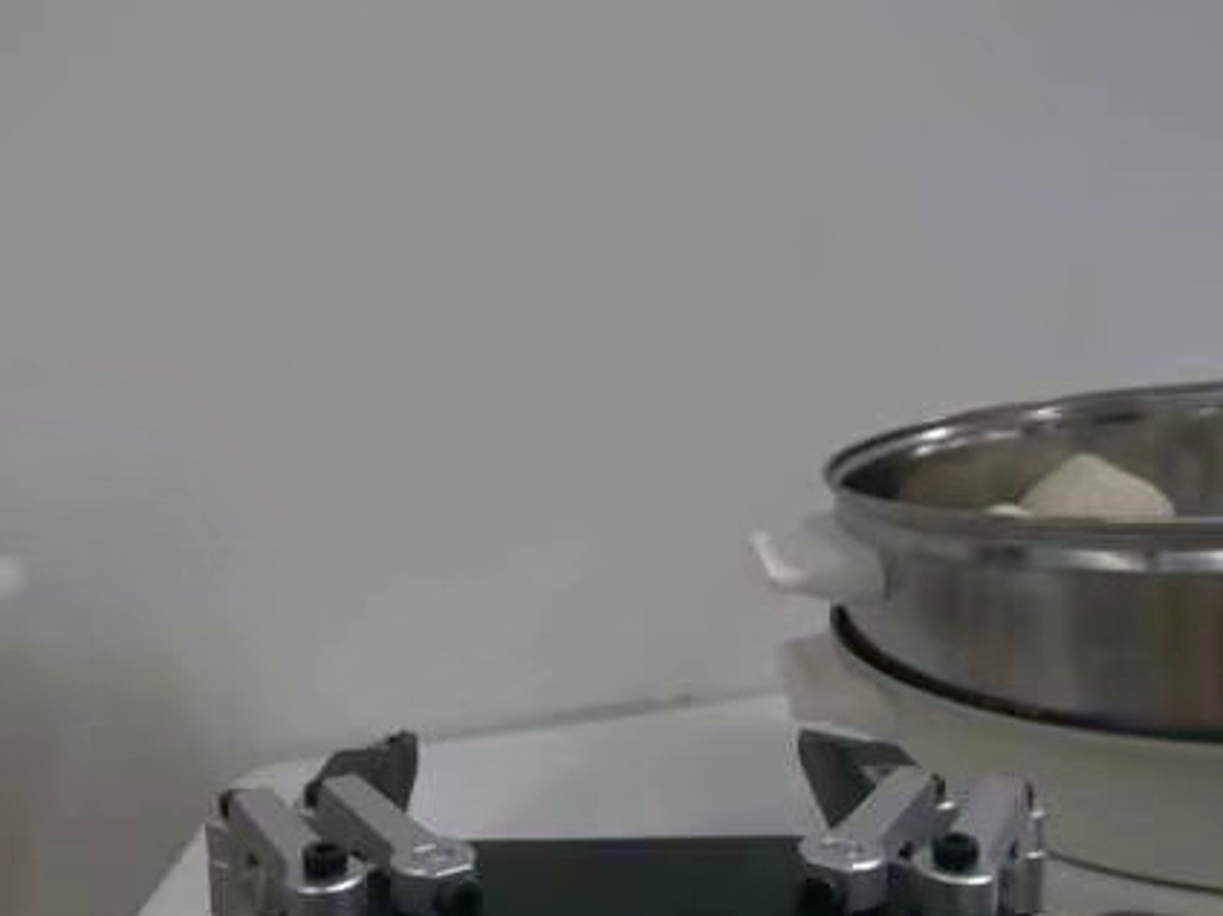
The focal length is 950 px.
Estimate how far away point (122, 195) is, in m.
0.683
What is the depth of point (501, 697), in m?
0.757
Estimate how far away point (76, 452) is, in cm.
72.2
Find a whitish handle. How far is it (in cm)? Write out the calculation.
Position in the image: (819, 562)
Edge pixels: (761, 567), (875, 551)
Size in pixels = sqrt((875 - 761)^2 + (567 - 551)^2) = 115 px
Actual size: about 4.8 cm
Distance from the camera = focal length * actual size / size in pixels = 950 * 4.8 / 115 = 39.7 cm
